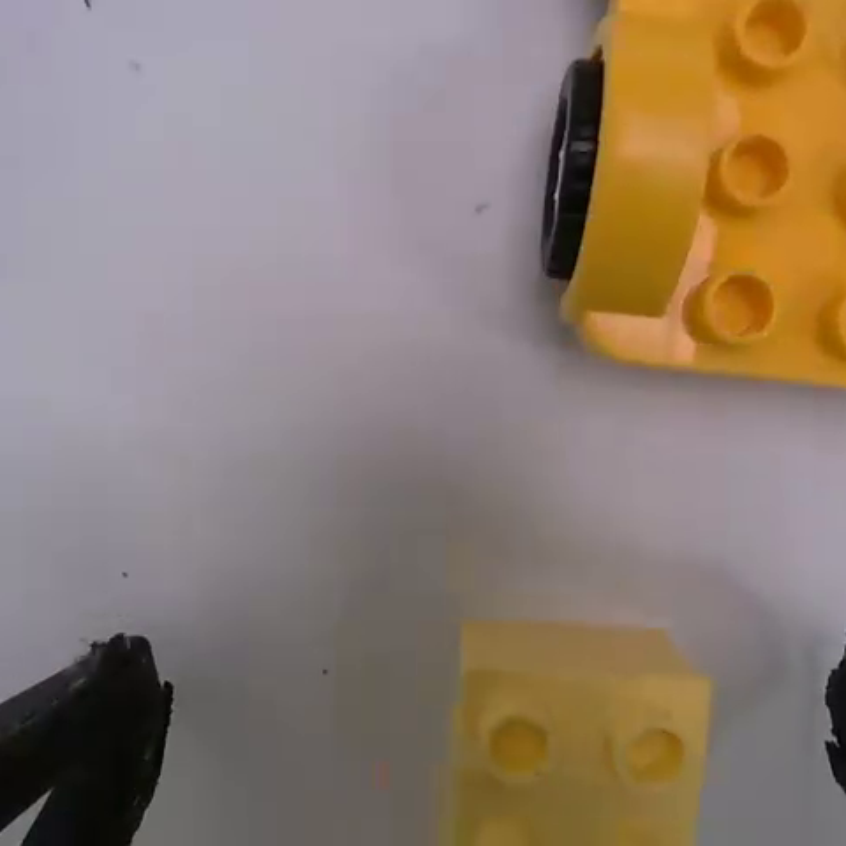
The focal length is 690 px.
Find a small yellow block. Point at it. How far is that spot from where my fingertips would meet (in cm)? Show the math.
Where the fingertips would meet: pixel (492, 679), depth ≈ 9.5 cm
Small yellow block: pixel (578, 714), depth ≈ 8.4 cm
Forward = object depth - fingertip depth = 8.4 - 9.5 = -1.1 cm
Right of the fingertips ≈ 1.1 cm
Down from the fingertips ≈ 0.1 cm
Distance = √(forward² + right² + down²) = √((-1.1)² + 1.1² + 0.1²) = 1.6 cm
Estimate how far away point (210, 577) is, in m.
0.104
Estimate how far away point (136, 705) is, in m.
0.088
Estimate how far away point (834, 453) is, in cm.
10.6
